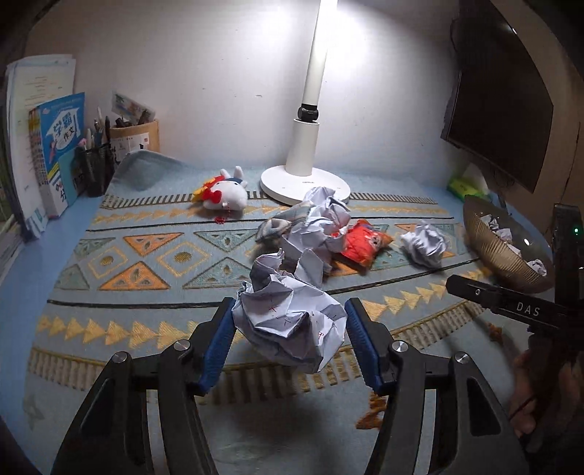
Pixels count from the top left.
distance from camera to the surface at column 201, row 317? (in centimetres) 17.2
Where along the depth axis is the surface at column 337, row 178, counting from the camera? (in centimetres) 40.8
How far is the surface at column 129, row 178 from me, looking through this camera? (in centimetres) 29.5
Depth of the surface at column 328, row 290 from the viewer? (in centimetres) 21.5
